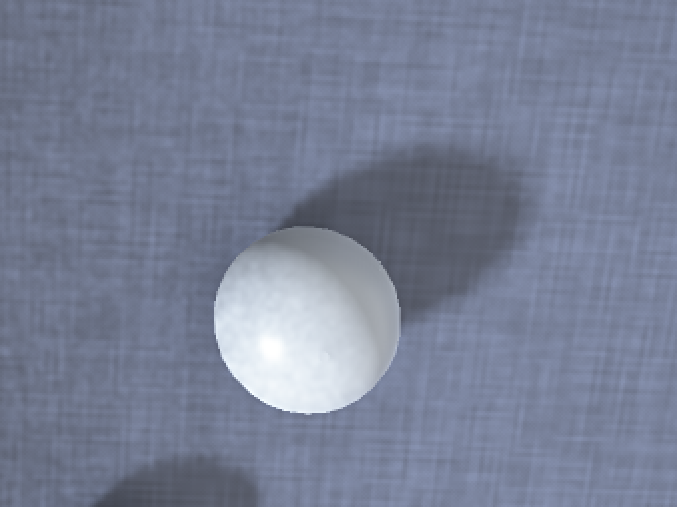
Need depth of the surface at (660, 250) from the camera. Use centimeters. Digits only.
35.6
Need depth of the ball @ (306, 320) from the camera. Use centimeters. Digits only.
27.9
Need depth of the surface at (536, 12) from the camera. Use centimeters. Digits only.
32.1
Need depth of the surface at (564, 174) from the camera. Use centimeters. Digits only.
34.0
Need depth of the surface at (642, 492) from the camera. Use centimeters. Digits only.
38.4
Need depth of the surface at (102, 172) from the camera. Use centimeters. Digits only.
30.9
